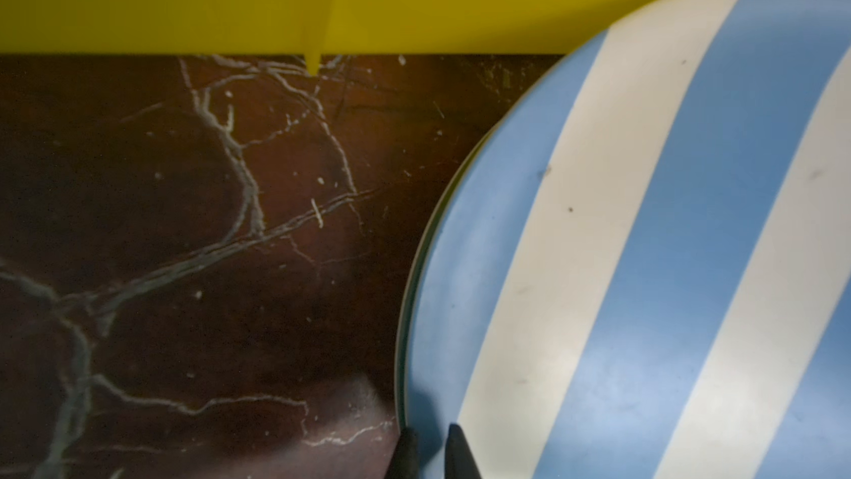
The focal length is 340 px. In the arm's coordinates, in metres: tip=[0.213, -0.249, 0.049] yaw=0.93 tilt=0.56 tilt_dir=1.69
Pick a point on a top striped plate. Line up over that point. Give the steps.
Top striped plate: pixel (659, 327)
Going straight down, the gripper lands at: (386, 381)
Error right in the picture ≈ 0.069 m
Error up in the picture ≈ 0.026 m
Picture right, in the arm's axes = (cos(yaw), sin(yaw)) = (cos(0.93), sin(0.93)) = (0.598, 0.802)
Picture up, in the arm's axes = (-sin(yaw), cos(yaw)) = (-0.802, 0.598)
Move = error right · picture right + error up · picture up = 0.069 · (0.598, 0.802) + 0.026 · (-0.802, 0.598) = (0.020, 0.071) m
Target = tip + move = (0.213, -0.249) + (0.020, 0.071) = (0.233, -0.178) m
Length of the move = √(0.020² + 0.071²) = 0.074 m
Lined up already (within 0.02 m)? 0.074 ≥ 0.02, so no
